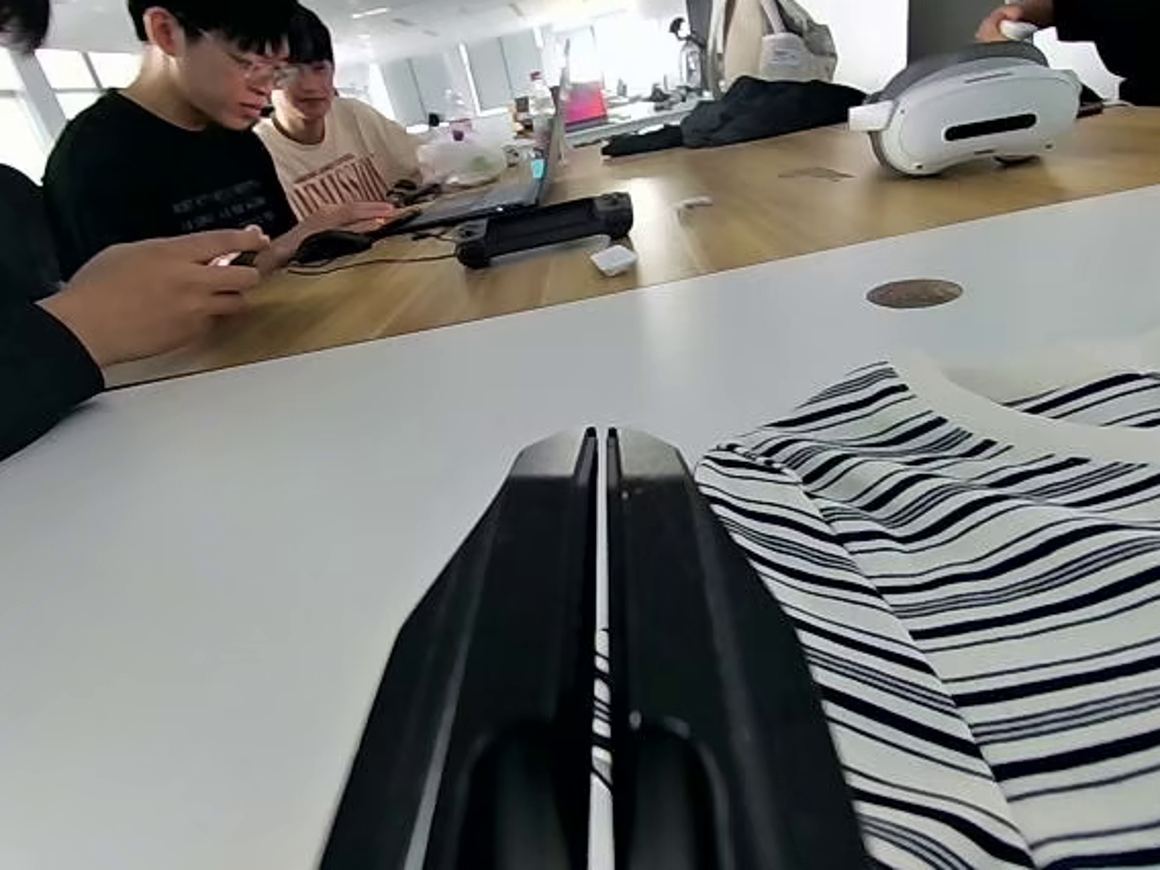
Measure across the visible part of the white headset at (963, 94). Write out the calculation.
True span ≈ 11.0 cm
Endpoints: (957, 51), (974, 160)
Apparent span = √((974 − 957)² + (160 − 51)²) = 110 px
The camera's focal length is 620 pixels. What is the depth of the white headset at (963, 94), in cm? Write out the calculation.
Depth = focal length × true span ÷ apparent span = 620 × 11.0 ÷ 110 = 62.0 cm
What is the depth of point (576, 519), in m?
0.07
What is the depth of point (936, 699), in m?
0.14
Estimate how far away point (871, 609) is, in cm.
16.8
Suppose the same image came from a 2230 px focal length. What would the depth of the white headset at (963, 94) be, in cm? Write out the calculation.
Depth = focal length × true span ÷ apparent span = 2230 × 11.0 ÷ 110 = 223.0 cm
